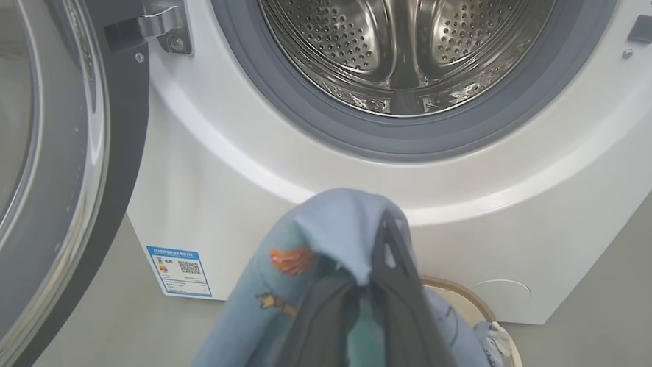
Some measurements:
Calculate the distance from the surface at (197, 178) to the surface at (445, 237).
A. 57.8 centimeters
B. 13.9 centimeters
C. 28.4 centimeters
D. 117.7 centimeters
C. 28.4 centimeters
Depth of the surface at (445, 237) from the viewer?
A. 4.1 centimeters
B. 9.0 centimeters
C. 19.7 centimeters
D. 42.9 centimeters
D. 42.9 centimeters
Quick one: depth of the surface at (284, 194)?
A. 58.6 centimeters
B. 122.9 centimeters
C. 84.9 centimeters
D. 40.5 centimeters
D. 40.5 centimeters
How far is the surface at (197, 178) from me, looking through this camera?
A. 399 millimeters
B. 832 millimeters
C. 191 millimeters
A. 399 millimeters
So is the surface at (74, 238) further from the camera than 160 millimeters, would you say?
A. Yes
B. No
A. Yes
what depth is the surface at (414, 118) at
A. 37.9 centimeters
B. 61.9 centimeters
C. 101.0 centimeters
A. 37.9 centimeters
